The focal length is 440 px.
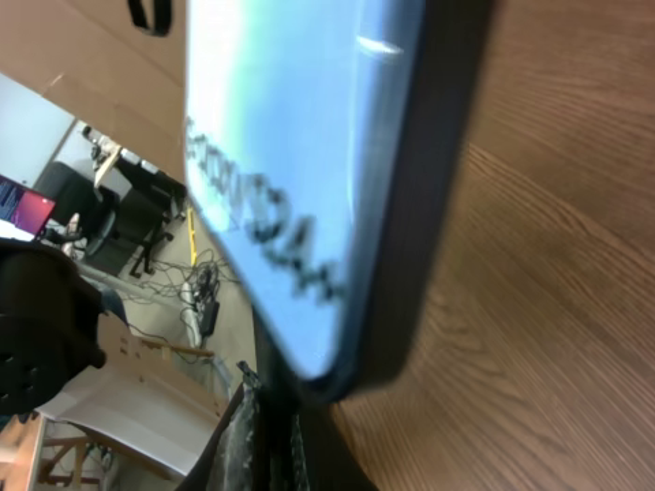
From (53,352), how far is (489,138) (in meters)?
0.543

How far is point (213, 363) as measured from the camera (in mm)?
2027

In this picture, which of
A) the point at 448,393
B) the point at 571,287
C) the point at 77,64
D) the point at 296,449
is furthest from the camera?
the point at 77,64

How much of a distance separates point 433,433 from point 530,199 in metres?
0.270

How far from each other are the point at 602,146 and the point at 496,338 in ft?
0.742

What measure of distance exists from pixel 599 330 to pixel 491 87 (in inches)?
14.51

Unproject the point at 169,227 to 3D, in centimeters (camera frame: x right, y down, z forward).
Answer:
(-116.7, -13.6, 318.6)

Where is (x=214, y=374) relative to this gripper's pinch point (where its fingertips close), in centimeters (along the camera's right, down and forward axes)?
(-50.6, 55.3, 188.4)

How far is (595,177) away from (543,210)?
0.182 feet

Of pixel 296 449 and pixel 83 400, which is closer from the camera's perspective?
pixel 296 449

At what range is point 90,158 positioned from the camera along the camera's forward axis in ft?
9.388

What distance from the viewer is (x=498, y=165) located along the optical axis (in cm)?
55.5

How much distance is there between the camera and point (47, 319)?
8.86 inches

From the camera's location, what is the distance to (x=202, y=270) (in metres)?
2.496

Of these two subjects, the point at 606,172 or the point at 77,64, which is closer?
the point at 606,172

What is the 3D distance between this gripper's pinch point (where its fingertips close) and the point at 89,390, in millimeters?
215

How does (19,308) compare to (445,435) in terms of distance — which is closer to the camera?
(19,308)

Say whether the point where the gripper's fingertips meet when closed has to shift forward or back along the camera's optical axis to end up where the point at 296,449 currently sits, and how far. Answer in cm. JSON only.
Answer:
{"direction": "back", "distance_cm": 2.7}

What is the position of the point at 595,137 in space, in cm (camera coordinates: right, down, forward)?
(27.9, -11.4, 48.4)

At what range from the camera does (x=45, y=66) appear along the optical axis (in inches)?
23.44

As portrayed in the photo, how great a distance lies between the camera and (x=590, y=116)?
49.9 cm

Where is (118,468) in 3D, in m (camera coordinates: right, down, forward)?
(-1.040, 1.109, 2.106)

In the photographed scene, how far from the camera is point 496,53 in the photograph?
0.651m

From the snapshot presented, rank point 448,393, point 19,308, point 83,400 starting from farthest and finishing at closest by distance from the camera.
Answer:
point 448,393 → point 83,400 → point 19,308

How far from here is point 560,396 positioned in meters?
0.397

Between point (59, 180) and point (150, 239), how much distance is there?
0.761 metres

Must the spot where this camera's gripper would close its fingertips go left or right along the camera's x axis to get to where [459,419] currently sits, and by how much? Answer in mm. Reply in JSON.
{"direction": "right", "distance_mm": 137}
